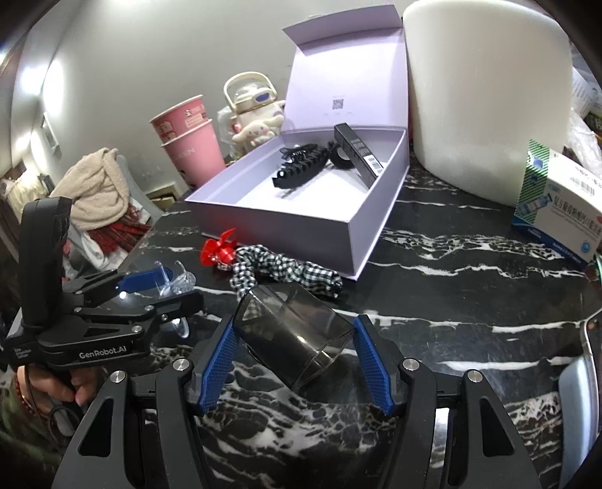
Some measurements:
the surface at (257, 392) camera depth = 13.8 cm
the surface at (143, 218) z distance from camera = 82.9 cm
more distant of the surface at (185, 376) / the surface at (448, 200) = the surface at (448, 200)
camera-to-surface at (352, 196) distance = 26.6 cm
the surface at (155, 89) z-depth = 57.9 cm
